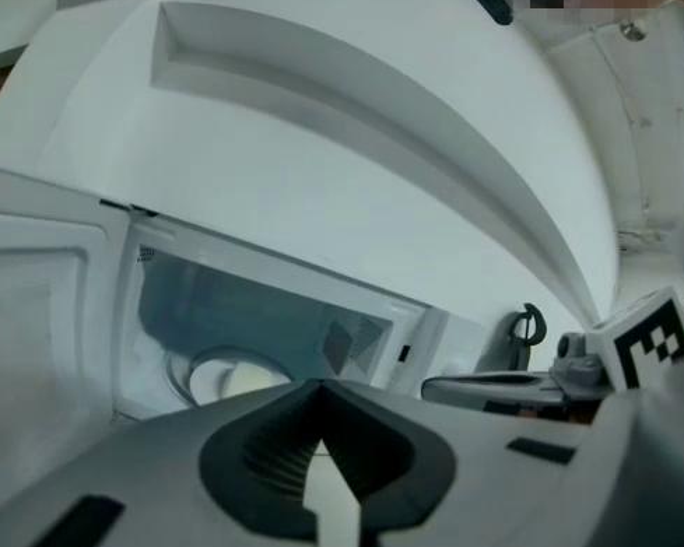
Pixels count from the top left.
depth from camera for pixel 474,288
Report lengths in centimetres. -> 66.7
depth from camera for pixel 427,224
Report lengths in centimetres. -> 57.1
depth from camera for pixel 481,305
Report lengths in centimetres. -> 69.0
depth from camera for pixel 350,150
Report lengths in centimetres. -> 47.6
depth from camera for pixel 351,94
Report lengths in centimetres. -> 44.6
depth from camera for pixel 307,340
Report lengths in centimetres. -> 44.6
